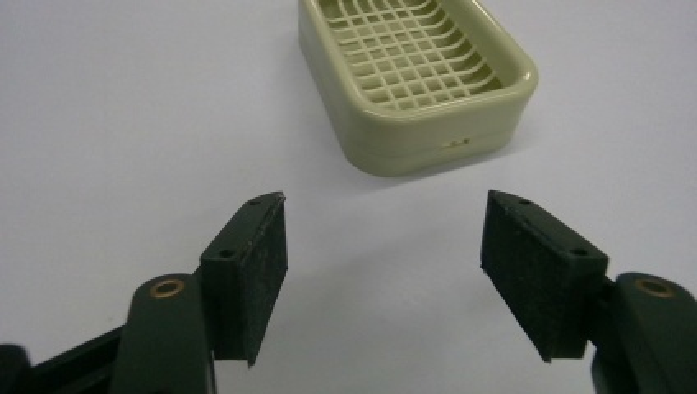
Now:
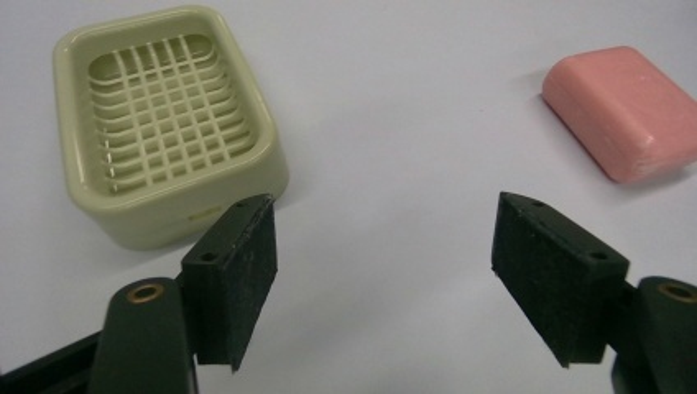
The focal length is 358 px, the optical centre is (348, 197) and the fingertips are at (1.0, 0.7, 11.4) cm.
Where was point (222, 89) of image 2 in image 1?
[446, 35]
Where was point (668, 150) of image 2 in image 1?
out of view
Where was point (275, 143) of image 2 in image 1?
[533, 81]
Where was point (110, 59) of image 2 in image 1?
[332, 1]
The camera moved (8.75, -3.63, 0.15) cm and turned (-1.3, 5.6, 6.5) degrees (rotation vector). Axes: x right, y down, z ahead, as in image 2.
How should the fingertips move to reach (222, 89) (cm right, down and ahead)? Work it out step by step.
Match in image 1: (446, 35)
Lens distortion: small
Without the rotation = (446, 35) rotated by (1.3, -5.6, -6.5) degrees = (391, 20)
Disparity in x = 391 - 222 = 169 px
Pixels from centre = 391 - 348 = 43 px
Depth = (focal length * move right - pixels from centre * move ahead) / disparity = (358 * 8.75 - 43 * 0.15) / 169 = (3132.5 - 6.45) / 169 = 3126.05 / 169 = 18.5 cm
Right of the camera = (x - centre x) * depth / focal length = (222 - 348) * 18.5 / 358 = -6.5 cm
Down from the camera = (y - centre y) * depth / focal length = (89 - 197) * 18.5 / 358 = -5.6 cm
From the fingertips = (right, down, depth) - fingertips = (-6.5, -5.6, 18.5) - (1.0, 0.7, 11.4) = (-7.5, -6.3, 7.1) cm
Between the fingers? no
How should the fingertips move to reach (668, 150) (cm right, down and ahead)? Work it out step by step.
Match in image 1: out of view, so can't triangulate
Depth by eye: about 16.8 cm
Right of the camera: about 15.2 cm
Down from the camera: about -2.2 cm
From the fingertips = (right, down, depth) - fingertips = (15.2, -2.2, 16.8) - (1.0, 0.7, 11.4) = (14.2, -2.9, 5.4) cm
Between the fingers? no
